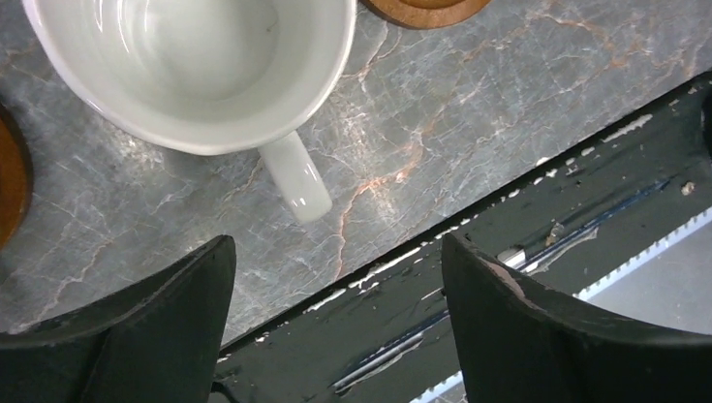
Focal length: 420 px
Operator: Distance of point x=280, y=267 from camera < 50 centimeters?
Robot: Yes
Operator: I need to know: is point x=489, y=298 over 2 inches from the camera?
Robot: Yes
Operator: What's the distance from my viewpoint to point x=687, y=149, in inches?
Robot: 13.4 inches
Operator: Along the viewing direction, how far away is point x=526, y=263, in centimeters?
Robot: 31.7 centimeters
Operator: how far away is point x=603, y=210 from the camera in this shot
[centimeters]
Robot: 32.9 centimeters
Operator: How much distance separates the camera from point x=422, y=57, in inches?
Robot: 9.6 inches
